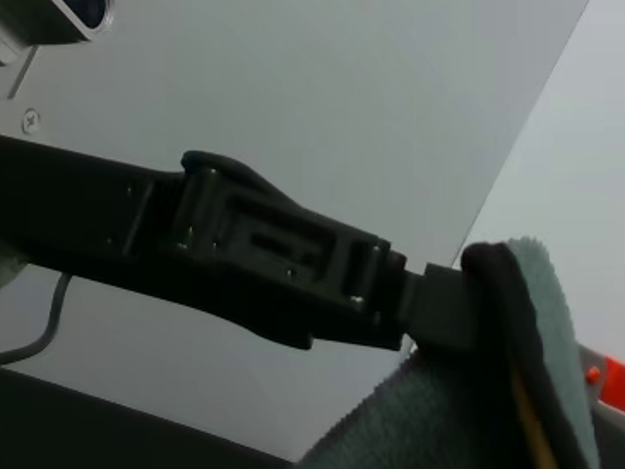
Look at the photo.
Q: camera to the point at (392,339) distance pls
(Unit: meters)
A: Roughly 0.241 m
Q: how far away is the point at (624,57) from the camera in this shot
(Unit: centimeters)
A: Roughly 75.6 cm
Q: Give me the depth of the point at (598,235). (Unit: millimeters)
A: Roughly 713 mm
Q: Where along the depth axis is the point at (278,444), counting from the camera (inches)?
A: Roughly 31.4 in
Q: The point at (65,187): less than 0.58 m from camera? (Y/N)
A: Y
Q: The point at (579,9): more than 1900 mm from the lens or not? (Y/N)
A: N
